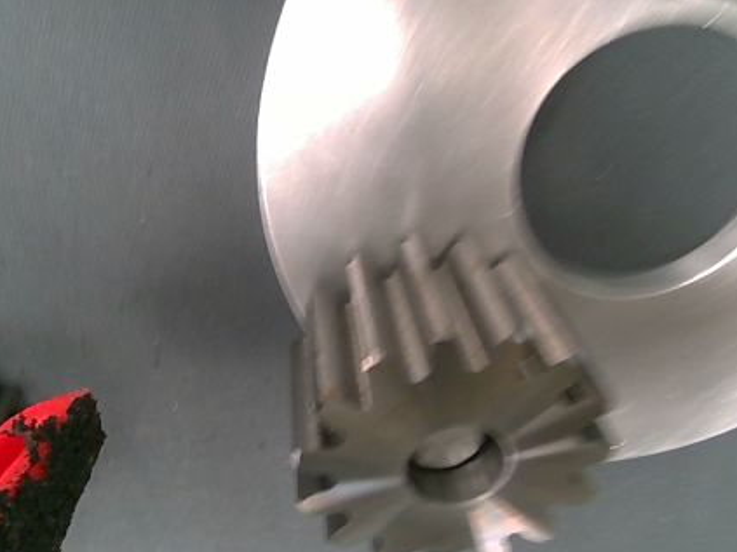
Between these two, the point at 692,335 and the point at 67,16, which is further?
the point at 692,335

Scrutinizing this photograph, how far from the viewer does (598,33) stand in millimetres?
107

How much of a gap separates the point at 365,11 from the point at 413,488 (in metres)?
0.074

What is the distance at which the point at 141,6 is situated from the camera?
0.346 ft

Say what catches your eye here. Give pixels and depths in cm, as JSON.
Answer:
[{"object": "big gear", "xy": [446, 417], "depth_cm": 9.9}]

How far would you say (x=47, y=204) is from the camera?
0.119 meters

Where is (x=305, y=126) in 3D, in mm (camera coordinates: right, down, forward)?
(-10, -24, 110)

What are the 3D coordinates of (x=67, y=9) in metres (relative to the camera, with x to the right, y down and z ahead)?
(-0.047, -0.041, 0.105)

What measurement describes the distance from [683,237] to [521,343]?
58 mm

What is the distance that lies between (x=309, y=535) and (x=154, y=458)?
44 mm

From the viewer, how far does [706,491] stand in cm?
17.4

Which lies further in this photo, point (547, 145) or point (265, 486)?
point (265, 486)

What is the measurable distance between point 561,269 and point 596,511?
0.252 feet

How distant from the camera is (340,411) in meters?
0.096

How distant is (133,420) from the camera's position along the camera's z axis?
0.145 meters

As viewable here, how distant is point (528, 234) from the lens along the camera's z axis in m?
0.128

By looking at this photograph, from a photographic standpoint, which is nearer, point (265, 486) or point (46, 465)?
point (46, 465)

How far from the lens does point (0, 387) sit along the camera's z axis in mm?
137
